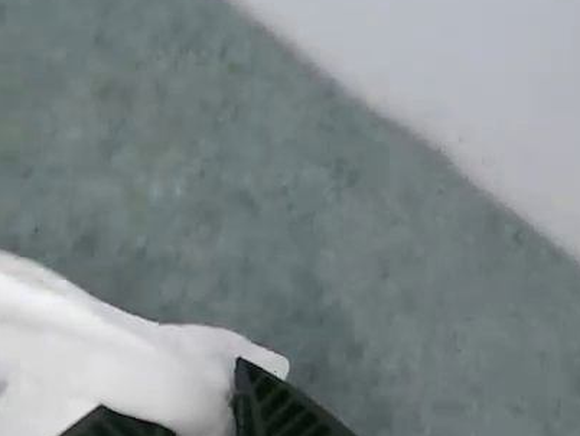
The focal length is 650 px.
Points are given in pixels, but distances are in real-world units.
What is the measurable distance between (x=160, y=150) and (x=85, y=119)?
0.096 ft

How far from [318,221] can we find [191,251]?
0.061 meters

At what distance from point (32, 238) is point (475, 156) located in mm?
239

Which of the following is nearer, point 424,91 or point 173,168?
point 173,168

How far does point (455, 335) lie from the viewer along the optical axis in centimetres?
29.1

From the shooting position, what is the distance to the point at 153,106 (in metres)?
0.254

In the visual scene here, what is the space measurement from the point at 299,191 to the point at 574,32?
143mm

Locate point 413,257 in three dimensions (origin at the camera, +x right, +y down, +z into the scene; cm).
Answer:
(5.6, 1.8, 29.6)

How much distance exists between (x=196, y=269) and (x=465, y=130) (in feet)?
0.593

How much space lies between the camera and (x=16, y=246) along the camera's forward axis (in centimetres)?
20.4

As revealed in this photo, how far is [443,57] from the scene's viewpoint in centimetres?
32.5

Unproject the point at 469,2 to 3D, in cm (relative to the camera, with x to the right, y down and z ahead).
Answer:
(8.1, -9.7, 30.5)

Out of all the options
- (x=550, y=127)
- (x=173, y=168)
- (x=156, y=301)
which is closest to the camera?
(x=156, y=301)

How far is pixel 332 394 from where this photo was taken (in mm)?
242

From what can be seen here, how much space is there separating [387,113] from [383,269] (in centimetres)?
9.2

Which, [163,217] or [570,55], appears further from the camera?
[570,55]

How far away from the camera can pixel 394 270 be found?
0.937 feet

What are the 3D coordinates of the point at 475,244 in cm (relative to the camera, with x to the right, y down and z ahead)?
(9.2, 1.3, 32.8)

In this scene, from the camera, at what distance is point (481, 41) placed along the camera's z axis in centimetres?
31.6

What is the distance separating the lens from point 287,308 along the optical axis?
0.248 meters

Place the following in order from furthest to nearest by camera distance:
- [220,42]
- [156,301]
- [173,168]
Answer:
[220,42], [173,168], [156,301]

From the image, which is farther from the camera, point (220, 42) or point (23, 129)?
point (220, 42)

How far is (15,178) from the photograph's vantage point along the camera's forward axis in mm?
214
